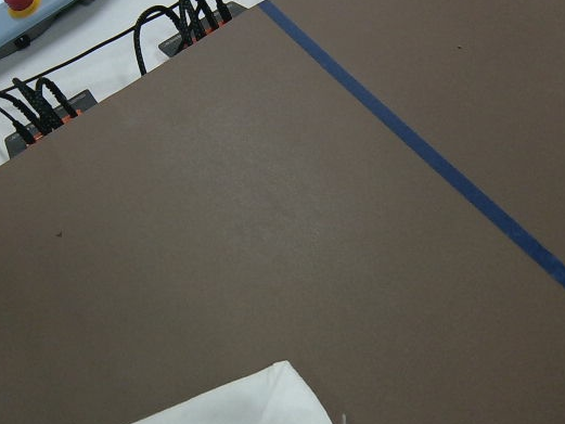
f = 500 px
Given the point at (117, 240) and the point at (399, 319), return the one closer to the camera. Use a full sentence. The nearer to the camera, of the point at (117, 240) and the point at (399, 319), is the point at (399, 319).
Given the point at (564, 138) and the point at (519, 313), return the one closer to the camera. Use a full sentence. The nearer to the camera, of the point at (564, 138) and the point at (519, 313), is the point at (519, 313).
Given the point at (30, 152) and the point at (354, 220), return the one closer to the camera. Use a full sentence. The nearer to the camera, of the point at (30, 152) and the point at (354, 220), is the point at (354, 220).
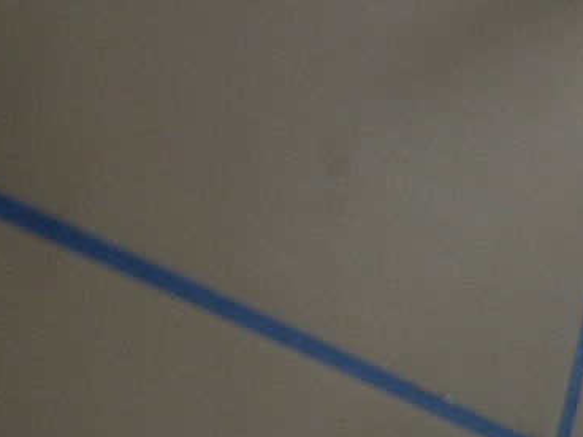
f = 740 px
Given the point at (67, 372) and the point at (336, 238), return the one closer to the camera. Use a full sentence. The nearer to the camera, of the point at (67, 372) and the point at (336, 238), is the point at (67, 372).
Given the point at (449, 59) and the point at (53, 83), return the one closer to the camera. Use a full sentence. The nearer to the camera, of the point at (449, 59) and the point at (53, 83), is the point at (53, 83).
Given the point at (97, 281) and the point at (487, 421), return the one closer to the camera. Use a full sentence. The nearer to the camera, of the point at (97, 281) and the point at (487, 421), is the point at (97, 281).
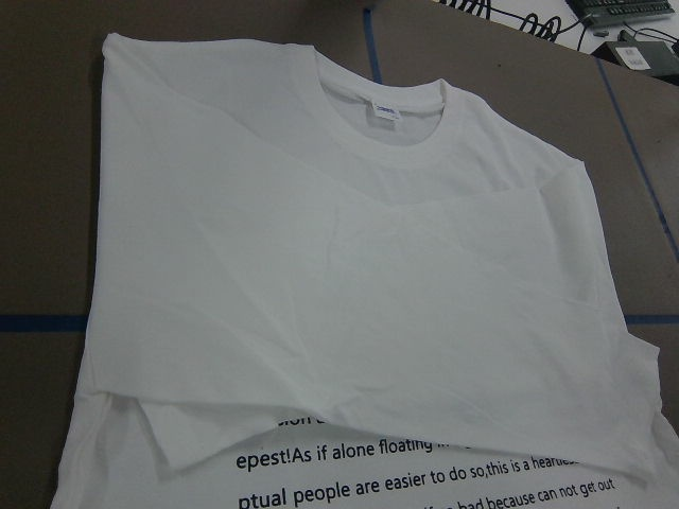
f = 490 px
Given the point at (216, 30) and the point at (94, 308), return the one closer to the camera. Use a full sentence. The nearer to the camera, of the point at (216, 30) and the point at (94, 308), is the point at (94, 308).
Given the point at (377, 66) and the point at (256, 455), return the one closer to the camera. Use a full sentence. The nearer to the camera, of the point at (377, 66) and the point at (256, 455), is the point at (256, 455).
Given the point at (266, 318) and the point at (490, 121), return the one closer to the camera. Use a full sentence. The nearer to the camera, of the point at (266, 318) and the point at (490, 121), is the point at (266, 318).
